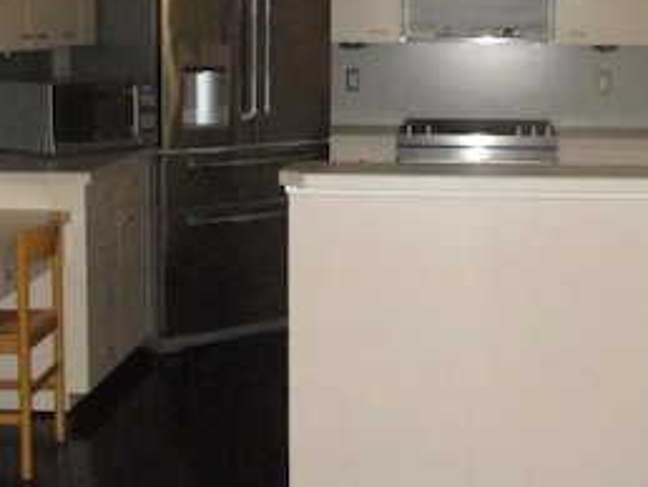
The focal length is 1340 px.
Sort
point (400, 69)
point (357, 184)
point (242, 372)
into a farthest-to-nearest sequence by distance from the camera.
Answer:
1. point (400, 69)
2. point (242, 372)
3. point (357, 184)

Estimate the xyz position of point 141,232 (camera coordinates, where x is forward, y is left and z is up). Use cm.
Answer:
(578, 77, 5)

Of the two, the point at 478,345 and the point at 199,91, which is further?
the point at 199,91

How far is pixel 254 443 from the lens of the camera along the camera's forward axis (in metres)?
4.77

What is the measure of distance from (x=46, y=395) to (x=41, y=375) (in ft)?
0.92

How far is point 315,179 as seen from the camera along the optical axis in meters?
3.72

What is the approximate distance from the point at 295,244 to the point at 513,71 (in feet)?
11.2

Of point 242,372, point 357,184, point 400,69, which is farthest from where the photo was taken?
point 400,69

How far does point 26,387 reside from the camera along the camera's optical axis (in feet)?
14.5

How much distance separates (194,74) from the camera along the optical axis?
19.2ft

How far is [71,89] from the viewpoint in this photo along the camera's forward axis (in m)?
5.42

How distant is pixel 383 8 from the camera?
6600 millimetres

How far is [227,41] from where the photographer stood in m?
5.93

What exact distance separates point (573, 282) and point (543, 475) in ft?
1.85

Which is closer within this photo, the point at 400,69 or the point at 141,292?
the point at 141,292

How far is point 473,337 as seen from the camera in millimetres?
3822

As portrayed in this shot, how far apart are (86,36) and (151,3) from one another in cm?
33

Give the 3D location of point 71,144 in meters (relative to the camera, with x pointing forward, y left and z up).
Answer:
(5.45, 1.01, 0.40)

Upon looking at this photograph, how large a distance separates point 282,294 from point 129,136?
1099mm

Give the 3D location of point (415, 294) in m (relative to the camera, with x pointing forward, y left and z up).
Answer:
(3.82, -0.26, -0.15)

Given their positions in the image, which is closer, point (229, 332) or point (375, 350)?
point (375, 350)

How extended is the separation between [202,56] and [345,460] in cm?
251

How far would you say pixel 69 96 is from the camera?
5.41m
